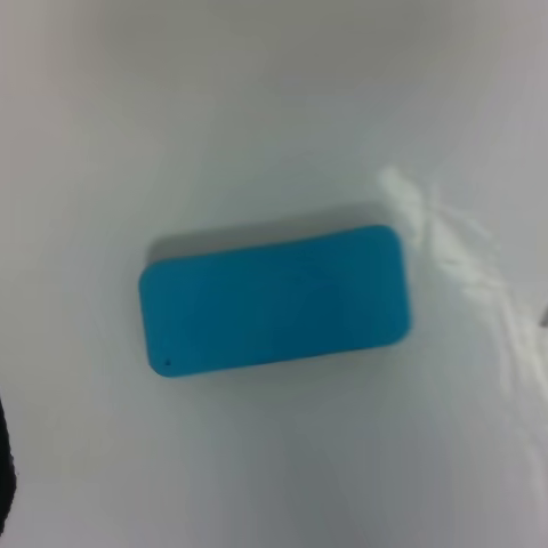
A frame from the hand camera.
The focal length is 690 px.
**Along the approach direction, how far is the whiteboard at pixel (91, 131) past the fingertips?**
In the gripper's forward direction, the gap from the tips to the whiteboard at pixel (91, 131) measures 7.4in.

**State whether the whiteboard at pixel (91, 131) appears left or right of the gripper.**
Relative to the gripper, the whiteboard at pixel (91, 131) is on the left.

